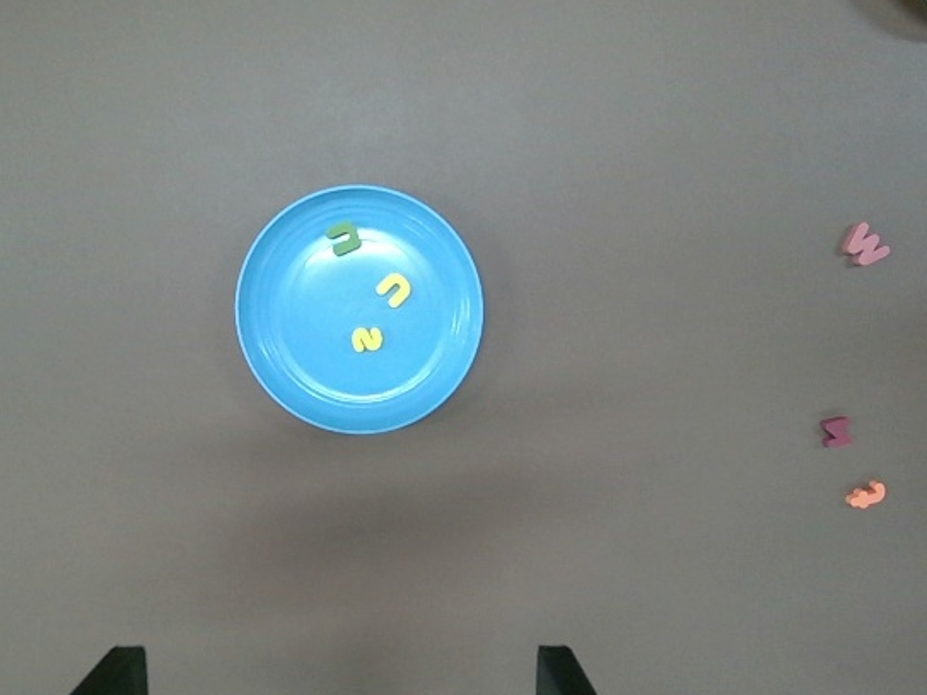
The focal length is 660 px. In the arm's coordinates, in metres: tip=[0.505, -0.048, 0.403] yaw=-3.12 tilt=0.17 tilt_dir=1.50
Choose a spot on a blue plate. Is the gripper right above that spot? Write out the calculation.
Blue plate: pixel (359, 356)
Spot straight below the gripper: (380, 364)
Offset right in the image ≈ -0.017 m
Offset up in the image ≈ 0.008 m
Image right, in the arm's axes = (cos(yaw), sin(yaw)) = (cos(-3.12), sin(-3.12)) = (-1.000, -0.022)
Image up, in the arm's axes = (-sin(yaw), cos(yaw)) = (0.022, -1.000)
Move = offset right × image right + offset up × image up = -0.017 × (-1.000, -0.022) + 0.008 × (0.022, -1.000) = (0.017, -0.008) m
Goal = tip + move = (0.505, -0.048) + (0.017, -0.008) = (0.522, -0.056) m
Length of the move = √(0.017² + (-0.008)²) = 0.019 m
Lined up (within 0.02 m)? 0.019 < 0.02, so yes
